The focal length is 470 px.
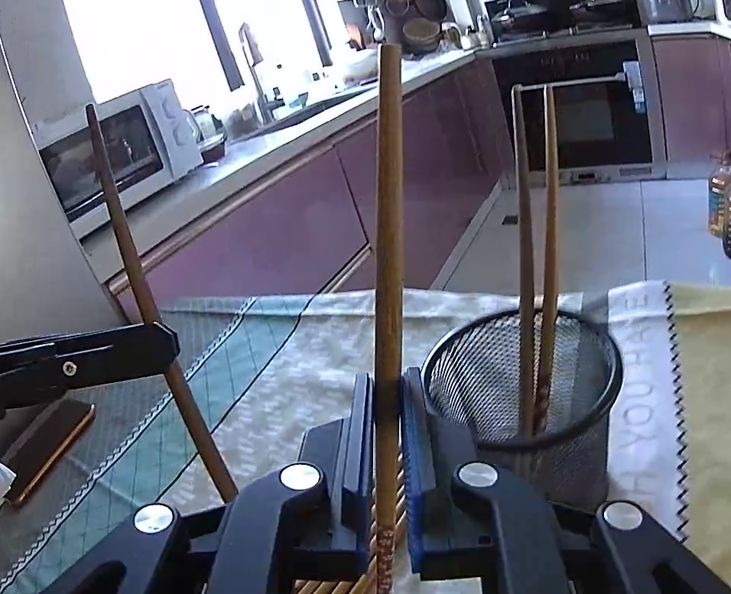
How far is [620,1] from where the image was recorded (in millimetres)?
1778

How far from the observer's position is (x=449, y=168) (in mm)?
1902

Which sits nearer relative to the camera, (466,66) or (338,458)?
(338,458)

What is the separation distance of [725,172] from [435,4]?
198.4cm

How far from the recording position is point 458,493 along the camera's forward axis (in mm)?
78

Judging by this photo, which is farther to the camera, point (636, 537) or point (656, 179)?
point (656, 179)

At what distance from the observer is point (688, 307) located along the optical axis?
11.53 inches

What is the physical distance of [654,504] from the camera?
19.7 cm

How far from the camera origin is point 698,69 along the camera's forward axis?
63.12 inches

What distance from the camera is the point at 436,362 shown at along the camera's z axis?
21.8 centimetres

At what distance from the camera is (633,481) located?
8.43 inches

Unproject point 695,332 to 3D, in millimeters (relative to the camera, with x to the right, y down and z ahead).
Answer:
(235, 29, 275)

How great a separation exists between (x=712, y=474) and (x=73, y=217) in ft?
3.418

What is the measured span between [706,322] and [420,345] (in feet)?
0.755

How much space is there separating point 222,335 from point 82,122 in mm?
663

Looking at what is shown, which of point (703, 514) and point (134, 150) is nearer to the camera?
point (703, 514)

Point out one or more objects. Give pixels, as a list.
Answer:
- lighter bamboo chopstick (389,216)

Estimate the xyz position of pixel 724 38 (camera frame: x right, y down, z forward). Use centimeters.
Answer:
(155.6, -110.1, 135.4)
